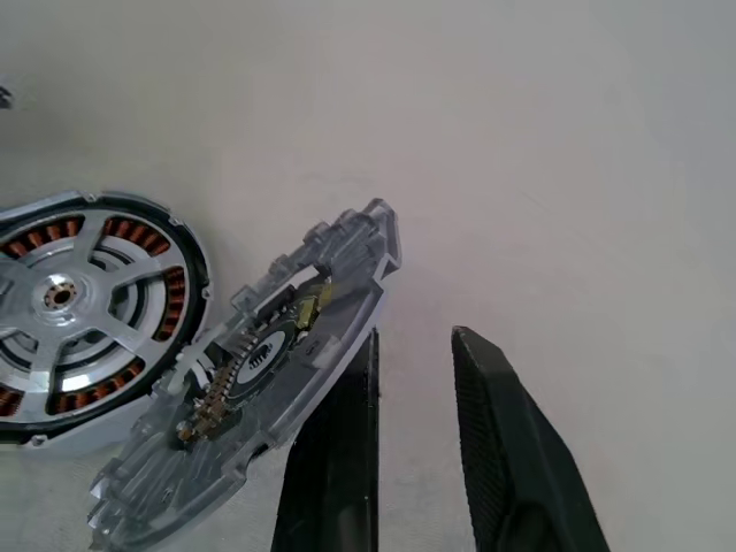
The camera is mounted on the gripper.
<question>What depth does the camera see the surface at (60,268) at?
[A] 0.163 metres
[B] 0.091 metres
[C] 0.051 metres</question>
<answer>A</answer>
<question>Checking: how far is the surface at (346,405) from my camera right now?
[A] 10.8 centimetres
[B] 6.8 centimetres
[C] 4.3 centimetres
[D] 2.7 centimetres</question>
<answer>B</answer>
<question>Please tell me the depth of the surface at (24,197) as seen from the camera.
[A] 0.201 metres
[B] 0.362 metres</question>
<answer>A</answer>
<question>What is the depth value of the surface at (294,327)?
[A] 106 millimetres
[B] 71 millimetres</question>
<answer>A</answer>
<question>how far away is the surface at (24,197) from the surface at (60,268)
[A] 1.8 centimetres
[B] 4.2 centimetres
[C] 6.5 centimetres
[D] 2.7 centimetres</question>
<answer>C</answer>
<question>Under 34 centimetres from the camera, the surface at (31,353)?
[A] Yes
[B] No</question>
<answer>A</answer>
